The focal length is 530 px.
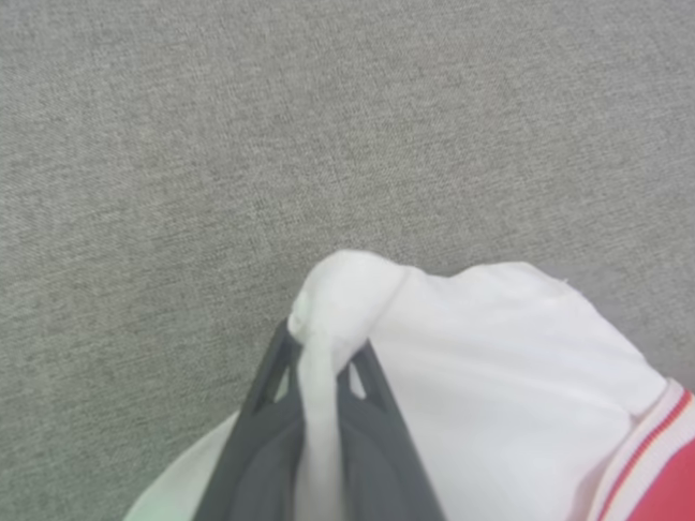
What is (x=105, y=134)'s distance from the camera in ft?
0.544

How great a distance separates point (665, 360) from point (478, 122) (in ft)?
0.344

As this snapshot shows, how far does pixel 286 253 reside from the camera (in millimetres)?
163

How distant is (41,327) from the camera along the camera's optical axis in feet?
0.475

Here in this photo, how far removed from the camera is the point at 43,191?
15.7cm

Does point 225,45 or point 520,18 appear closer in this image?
point 225,45

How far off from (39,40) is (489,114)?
154 millimetres

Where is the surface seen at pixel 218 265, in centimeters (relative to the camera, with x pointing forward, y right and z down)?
(15.9, -3.9, 0.1)

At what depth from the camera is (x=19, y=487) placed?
0.133 meters

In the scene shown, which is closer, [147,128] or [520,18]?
[147,128]

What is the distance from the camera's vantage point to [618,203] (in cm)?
19.4

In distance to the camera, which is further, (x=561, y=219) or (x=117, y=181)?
(x=561, y=219)

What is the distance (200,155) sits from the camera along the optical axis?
169mm

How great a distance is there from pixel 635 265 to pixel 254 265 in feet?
0.436

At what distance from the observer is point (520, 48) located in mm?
207

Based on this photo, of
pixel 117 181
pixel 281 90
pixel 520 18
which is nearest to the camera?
pixel 117 181

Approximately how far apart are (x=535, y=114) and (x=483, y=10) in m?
0.048

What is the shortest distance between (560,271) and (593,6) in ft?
0.396

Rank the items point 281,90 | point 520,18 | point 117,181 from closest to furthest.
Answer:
point 117,181 → point 281,90 → point 520,18

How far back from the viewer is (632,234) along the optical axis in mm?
191

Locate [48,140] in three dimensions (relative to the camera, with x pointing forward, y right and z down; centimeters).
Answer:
(16.2, -9.1, -3.7)

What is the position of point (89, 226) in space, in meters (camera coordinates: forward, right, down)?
(0.156, -0.076, -0.010)

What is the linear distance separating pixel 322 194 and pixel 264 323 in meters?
0.046
